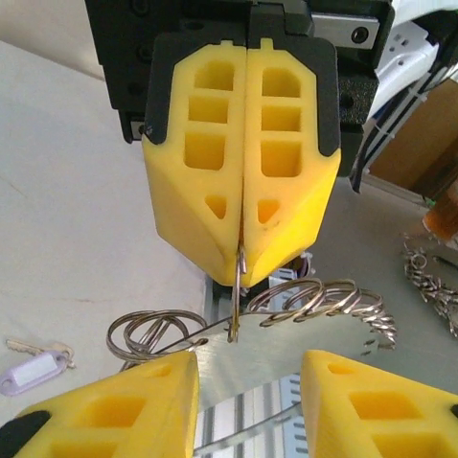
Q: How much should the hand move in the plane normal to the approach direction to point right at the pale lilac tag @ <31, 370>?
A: left: 17.4 cm, then down: 16.0 cm
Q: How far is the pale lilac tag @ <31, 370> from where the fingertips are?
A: approximately 28.1 cm
